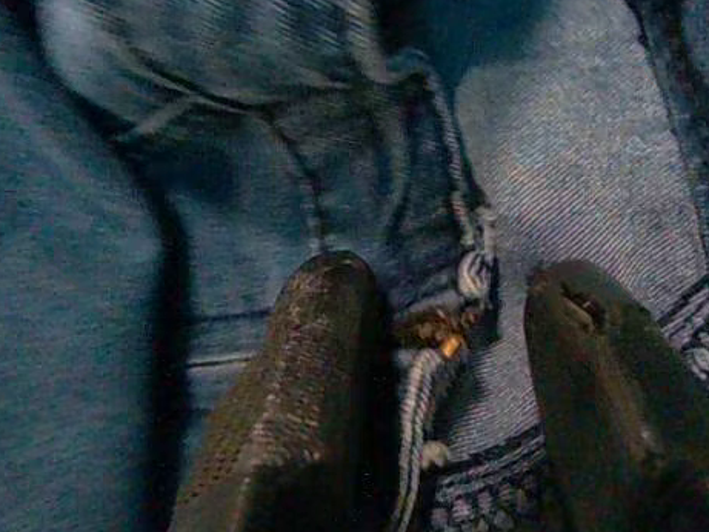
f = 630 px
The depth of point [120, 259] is 0.107 meters.
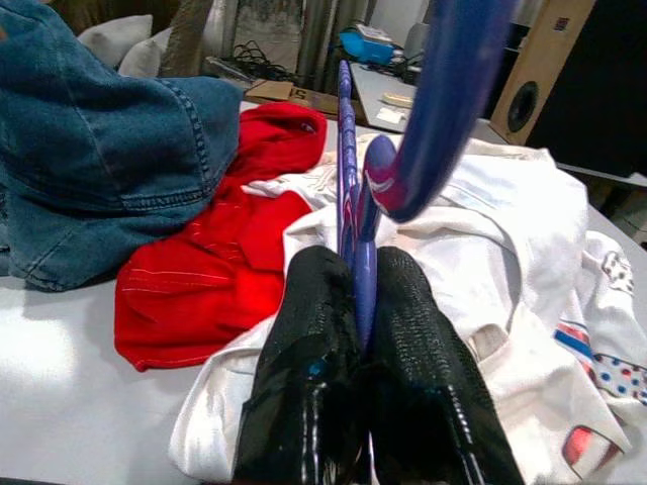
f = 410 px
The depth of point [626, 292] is 0.290 meters.
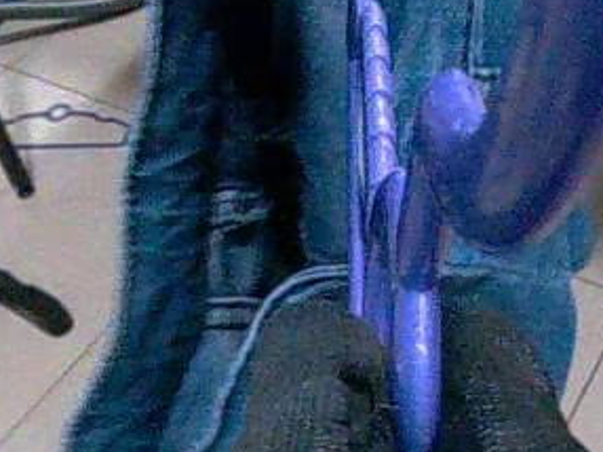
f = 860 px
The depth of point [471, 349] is 0.074 meters.
